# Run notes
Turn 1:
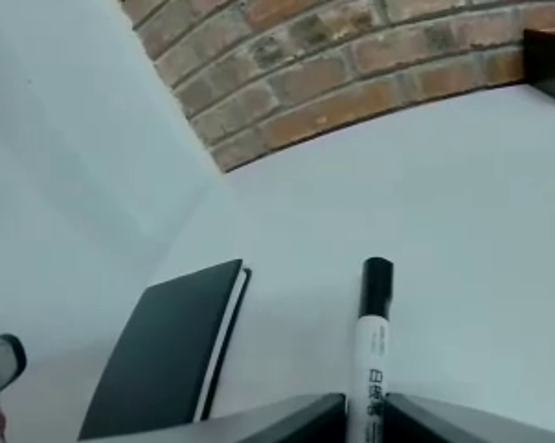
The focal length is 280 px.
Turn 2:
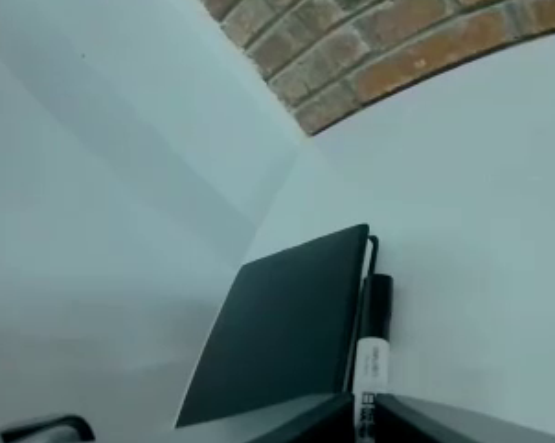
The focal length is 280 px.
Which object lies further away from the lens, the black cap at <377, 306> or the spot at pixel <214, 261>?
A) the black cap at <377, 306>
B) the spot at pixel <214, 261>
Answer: B)
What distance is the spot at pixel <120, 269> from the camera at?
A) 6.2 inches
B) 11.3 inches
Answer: B)
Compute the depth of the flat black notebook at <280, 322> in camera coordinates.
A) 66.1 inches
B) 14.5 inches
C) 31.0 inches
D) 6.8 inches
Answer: D)
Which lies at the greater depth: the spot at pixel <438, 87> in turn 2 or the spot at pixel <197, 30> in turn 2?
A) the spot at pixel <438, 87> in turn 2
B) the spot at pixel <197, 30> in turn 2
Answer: B)
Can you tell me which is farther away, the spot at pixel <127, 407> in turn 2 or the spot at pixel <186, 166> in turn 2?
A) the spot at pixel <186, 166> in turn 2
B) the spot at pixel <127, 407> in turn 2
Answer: A)
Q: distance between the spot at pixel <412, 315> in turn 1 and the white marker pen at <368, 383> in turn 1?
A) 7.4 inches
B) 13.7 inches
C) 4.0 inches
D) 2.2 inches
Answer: D)
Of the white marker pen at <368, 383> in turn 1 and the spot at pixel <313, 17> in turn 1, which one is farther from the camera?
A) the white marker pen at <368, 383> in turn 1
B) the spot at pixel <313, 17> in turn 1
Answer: B)
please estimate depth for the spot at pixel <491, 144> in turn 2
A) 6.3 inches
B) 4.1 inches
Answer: A)
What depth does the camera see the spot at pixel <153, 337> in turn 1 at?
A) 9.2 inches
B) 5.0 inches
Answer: A)
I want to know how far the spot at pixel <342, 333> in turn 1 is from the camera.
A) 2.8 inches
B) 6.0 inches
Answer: B)
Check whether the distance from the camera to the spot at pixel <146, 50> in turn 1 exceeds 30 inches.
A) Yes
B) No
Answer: B)
